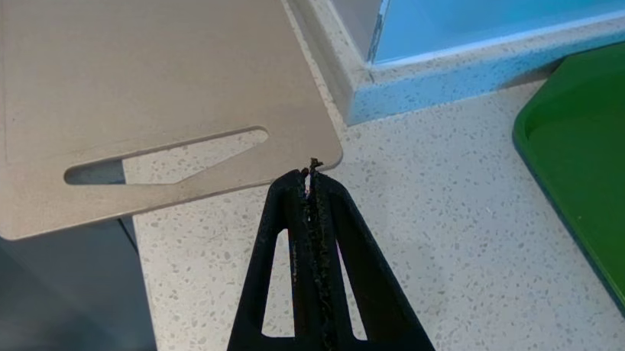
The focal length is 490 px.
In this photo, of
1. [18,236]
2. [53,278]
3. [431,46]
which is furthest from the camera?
[53,278]

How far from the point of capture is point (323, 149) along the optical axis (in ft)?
1.205

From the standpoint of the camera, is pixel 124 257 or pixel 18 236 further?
pixel 124 257

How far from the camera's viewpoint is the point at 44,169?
33.7 centimetres

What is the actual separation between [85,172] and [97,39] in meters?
0.127

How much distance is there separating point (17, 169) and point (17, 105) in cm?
6.0

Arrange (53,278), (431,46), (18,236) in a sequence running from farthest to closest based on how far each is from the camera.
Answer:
1. (53,278)
2. (431,46)
3. (18,236)

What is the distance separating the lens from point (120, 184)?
34.3 cm

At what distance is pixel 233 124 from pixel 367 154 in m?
0.103

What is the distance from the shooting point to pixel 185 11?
1.396ft

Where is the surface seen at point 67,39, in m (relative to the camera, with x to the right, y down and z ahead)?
(-0.205, -0.114, 0.399)

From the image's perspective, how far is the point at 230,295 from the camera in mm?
304

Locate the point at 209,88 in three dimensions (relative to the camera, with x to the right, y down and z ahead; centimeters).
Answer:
(-8.2, -6.8, 38.7)

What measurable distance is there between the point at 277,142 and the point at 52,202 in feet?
0.543

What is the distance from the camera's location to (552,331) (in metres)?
0.321

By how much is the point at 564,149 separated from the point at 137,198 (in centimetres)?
32.0

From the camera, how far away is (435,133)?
390 mm

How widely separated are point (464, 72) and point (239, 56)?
6.85 inches

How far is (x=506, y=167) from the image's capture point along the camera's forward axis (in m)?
0.383

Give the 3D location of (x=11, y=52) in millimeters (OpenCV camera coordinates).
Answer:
(-248, -102, 387)

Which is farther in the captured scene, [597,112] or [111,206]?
[597,112]

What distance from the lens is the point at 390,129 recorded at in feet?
1.272

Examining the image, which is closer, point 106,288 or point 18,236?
point 18,236
